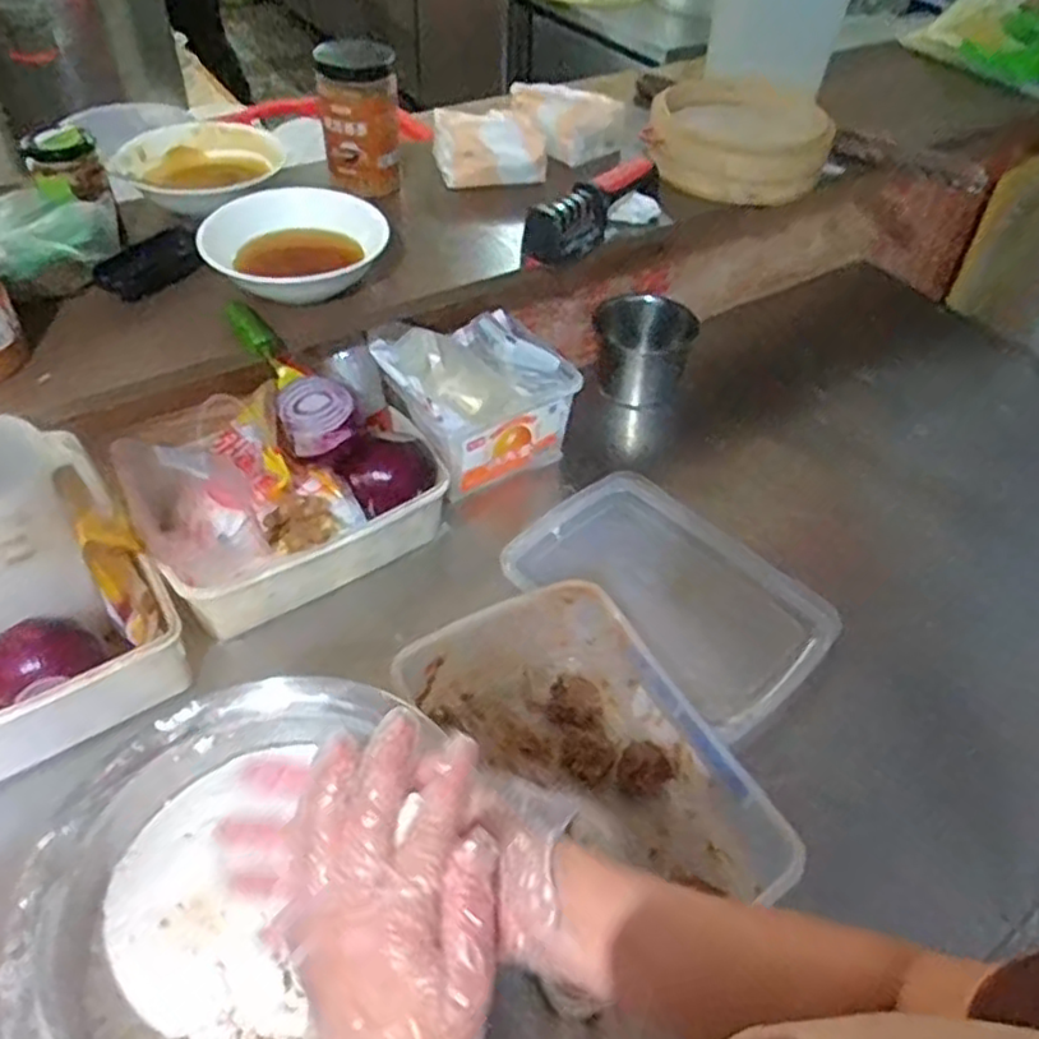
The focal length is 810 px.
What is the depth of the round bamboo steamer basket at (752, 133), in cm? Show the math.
Opposite edges: (646, 140), (833, 140)
Real size ≈ 23.9 cm
Size in pixels = 833 - 646 = 187 px
Distance = focal length · real size / size in pixels = 810 · 23.9 / 187 = 103.5 cm
